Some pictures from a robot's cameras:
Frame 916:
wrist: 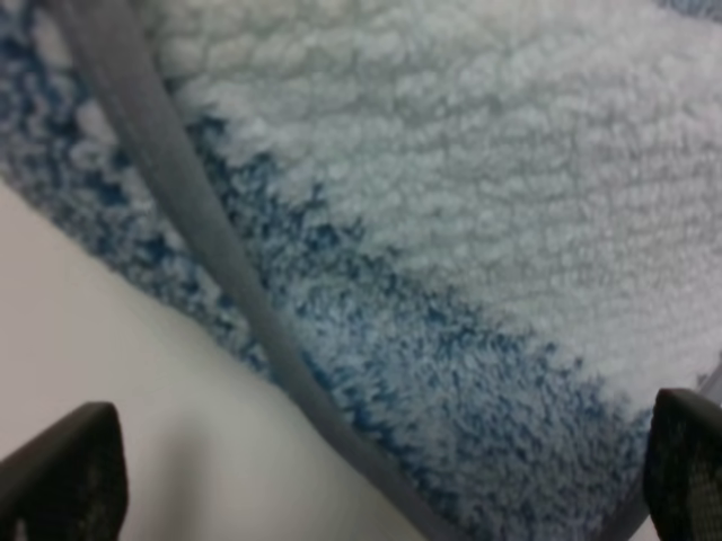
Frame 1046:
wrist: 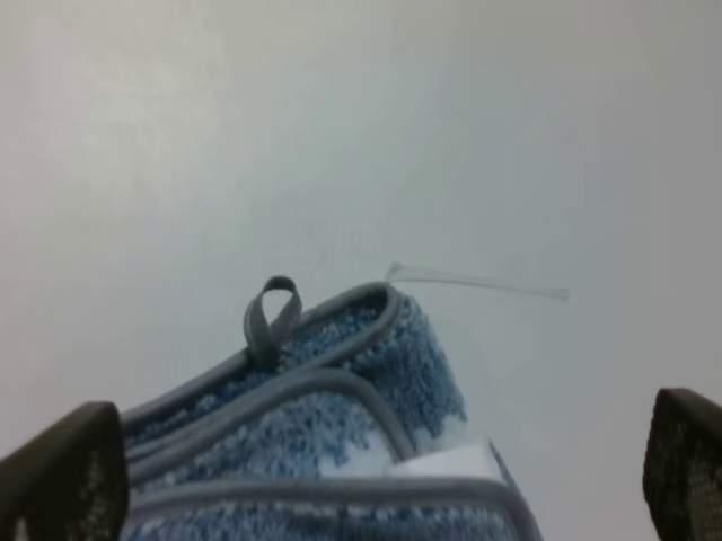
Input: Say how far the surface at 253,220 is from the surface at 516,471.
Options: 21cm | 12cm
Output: 12cm
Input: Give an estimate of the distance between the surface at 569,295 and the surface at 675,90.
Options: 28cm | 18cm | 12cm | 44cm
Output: 12cm
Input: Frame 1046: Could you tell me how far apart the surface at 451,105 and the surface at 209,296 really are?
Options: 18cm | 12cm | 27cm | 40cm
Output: 12cm
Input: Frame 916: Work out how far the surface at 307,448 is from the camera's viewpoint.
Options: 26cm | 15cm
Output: 15cm
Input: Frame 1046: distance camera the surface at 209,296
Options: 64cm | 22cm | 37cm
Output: 22cm
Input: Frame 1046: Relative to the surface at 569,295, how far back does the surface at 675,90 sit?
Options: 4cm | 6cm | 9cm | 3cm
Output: 4cm
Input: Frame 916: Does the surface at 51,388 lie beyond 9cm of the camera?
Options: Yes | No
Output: Yes
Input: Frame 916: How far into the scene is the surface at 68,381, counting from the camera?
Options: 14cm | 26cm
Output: 14cm
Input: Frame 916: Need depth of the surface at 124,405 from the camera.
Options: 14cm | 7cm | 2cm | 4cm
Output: 14cm
